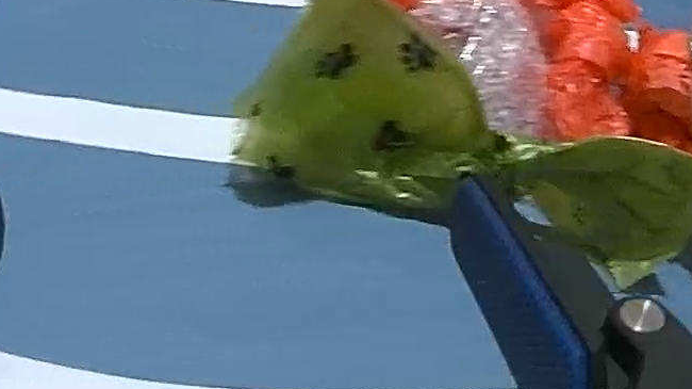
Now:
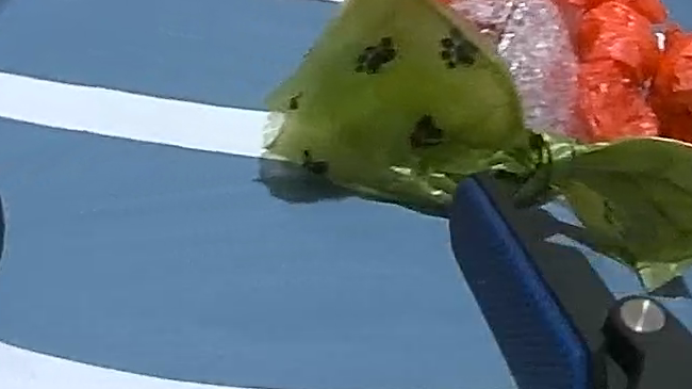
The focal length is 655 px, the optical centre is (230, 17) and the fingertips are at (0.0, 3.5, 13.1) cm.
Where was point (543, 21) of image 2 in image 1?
[511, 23]
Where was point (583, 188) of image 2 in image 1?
[551, 188]
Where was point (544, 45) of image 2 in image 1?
[512, 47]
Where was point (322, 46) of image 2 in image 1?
[283, 53]
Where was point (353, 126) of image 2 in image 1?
[317, 131]
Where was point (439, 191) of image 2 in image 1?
[405, 194]
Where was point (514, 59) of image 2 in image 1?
[480, 61]
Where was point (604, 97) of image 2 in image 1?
[572, 97]
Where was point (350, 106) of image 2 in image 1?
[313, 111]
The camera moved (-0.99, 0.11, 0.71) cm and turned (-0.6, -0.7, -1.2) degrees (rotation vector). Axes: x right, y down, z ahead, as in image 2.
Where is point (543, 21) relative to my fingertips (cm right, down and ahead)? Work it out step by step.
Match in image 1: (511, 23)
Lens distortion: too large to triangulate
Depth by eye ≈ 28.5 cm
Right of the camera ≈ 14.9 cm
Down from the camera ≈ 0.2 cm
Offset = (right, down, depth) − fingertips = (14.9, 0.2, 28.5) − (0.0, 3.5, 13.1) = (14.9, -3.3, 15.4) cm
Between the fingers? no
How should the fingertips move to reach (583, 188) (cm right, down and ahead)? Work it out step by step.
Match in image 1: (551, 188)
Lens distortion: too large to triangulate
Depth by eye ≈ 22.9 cm
Right of the camera ≈ 14.2 cm
Down from the camera ≈ 6.9 cm
Offset = (right, down, depth) − fingertips = (14.2, 6.9, 22.9) − (0.0, 3.5, 13.1) = (14.2, 3.4, 9.8) cm
Between the fingers? no
